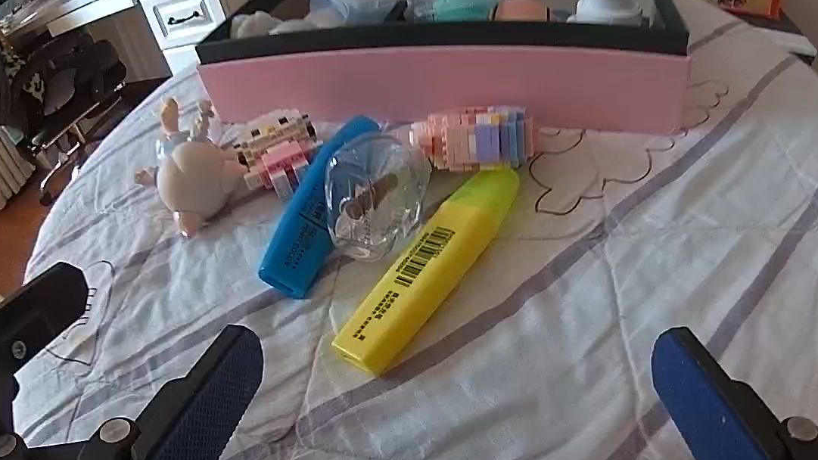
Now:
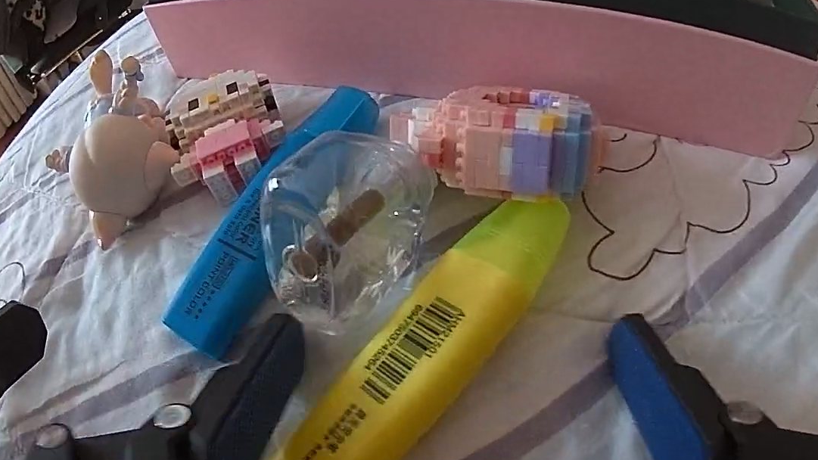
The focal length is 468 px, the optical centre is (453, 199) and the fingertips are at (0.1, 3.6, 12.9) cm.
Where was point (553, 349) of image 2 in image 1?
[514, 259]
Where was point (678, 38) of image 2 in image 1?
[590, 59]
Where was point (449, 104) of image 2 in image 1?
[434, 116]
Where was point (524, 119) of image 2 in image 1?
[481, 118]
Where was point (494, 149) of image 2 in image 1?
[464, 136]
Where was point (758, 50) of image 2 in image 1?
[647, 58]
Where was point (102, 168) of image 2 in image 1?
[191, 177]
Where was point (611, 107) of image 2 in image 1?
[547, 113]
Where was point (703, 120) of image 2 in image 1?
[615, 113]
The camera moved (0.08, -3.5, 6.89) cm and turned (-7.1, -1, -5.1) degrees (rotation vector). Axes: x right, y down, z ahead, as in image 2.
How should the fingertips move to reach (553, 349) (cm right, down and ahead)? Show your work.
In image 1: (514, 259)
Lens distortion: small
Corrected for the turn = (514, 259) rotated by (7.1, 1, 5.1) degrees = (519, 206)
Parallax in y = 206 - 349 = -143 px
Pixels from centre = 206 - 199 = 7 px
Depth = (focal length * move down - pixels from centre * move ahead) / parallax = (468 * (-3.5) - 7 * 6.89) / (-143) = (-1638 - 48.23) / (-143) = -1686.23 / (-143) = 11.8 cm
Right of the camera ~ 2.6 cm
Down from the camera ~ 4.0 cm
From the fingertips = (right, down, depth) - fingertips = (2.6, 4.0, 11.8) - (0.1, 3.6, 12.9) = (2.5, 0.4, -1.1) cm
Would the fingertips close on that exact spot? maybe
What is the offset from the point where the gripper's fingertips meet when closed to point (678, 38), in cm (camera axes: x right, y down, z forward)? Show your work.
In image 1: (590, 59)
Lens distortion: too large to triangulate
Depth by eye ~ 12.5 cm
Right of the camera ~ 6.9 cm
Down from the camera ~ -4.9 cm
From the fingertips = (right, down, depth) - fingertips = (6.9, -4.9, 12.5) - (0.1, 3.6, 12.9) = (6.8, -8.5, -0.4) cm
Would the fingertips close on that exact spot? no
